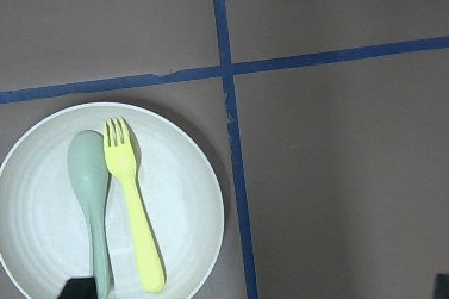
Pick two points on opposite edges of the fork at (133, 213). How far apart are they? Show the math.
True size ≈ 15.5 cm
Edge pixels: (110, 119), (153, 292)
Apparent size = sqrt((153 - 110)^2 + (292 - 119)^2) = 178 px
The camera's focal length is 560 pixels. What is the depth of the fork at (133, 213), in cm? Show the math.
Depth = focal length * true size / apparent size = 560 * 15.5 / 178 = 48.8 cm
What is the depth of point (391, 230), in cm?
50.1
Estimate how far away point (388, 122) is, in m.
0.49
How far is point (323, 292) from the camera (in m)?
0.51
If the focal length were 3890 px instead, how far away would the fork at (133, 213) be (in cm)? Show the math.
Depth = focal length * true size / apparent size = 3890 * 15.5 / 178 = 338.7 cm
